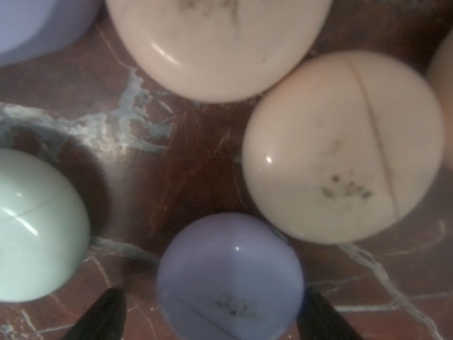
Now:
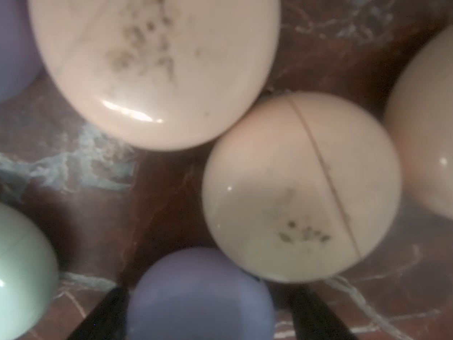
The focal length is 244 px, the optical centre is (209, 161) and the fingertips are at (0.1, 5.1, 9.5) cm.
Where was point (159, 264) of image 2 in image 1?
[190, 227]
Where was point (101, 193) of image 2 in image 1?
[137, 154]
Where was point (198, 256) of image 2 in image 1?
[231, 219]
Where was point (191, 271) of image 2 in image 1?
[225, 232]
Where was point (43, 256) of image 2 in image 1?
[77, 214]
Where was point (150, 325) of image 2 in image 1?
[182, 284]
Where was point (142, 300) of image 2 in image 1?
[173, 260]
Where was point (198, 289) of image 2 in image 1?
[232, 247]
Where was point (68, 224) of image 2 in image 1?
[102, 186]
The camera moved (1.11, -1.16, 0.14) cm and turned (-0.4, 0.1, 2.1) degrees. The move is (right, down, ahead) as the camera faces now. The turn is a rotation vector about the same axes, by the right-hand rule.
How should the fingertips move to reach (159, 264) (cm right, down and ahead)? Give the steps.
Same point in image 1: (190, 227)
Lens distortion: small
With the camera's turn undone = (190, 227) rotated by (0.4, -0.1, -2.1) degrees = (192, 226)
Disparity in y = 226 − 264 = -38 px
Pixels from centre = 226 − 161 = 65 px
Depth = (focal length × move down − pixels from centre × move ahead) / disparity = (244 × (-1.16) − 65 × 0.14) / (-38) = (-283.04 − 9.1) / (-38) = -292.14 / (-38) = 7.7 cm
Right of the camera ≈ -1.6 cm
Down from the camera ≈ 3.0 cm
From the fingertips = (right, down, depth) − fingertips = (-1.6, 3.0, 7.7) − (0.1, 5.1, 9.5) = (-1.7, -2.1, -1.8) cm
If I closed now, would that point be between the fingertips? no
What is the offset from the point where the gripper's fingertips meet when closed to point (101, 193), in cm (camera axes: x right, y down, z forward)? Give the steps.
Same point in image 1: (137, 154)
Lens distortion: small
With the camera's turn undone = (137, 154) rotated by (0.4, -0.1, -2.1) degrees = (136, 155)
Disparity in y = 155 − 193 = -38 px
Pixels from centre = 155 − 161 = -6 px
Depth = (focal length × move down − pixels from centre × move ahead) / disparity = (244 × (-1.16) − (-6) × 0.14) / (-38) = (-283.04 − (-0.84)) / (-38) = -282.2 / (-38) = 7.4 cm
Right of the camera = (x − centre x) × depth / focal length = (101 − 209) × 7.4 / 244 = -3.3 cm
Down from the camera = (y − centre y) × depth / focal length = (193 − 161) × 7.4 / 244 = 1.0 cm
From the fingertips = (right, down, depth) − fingertips = (-3.3, 1.0, 7.4) − (0.1, 5.1, 9.5) = (-3.4, -4.1, -2.1) cm
If I closed now, would that point be between the fingertips? no
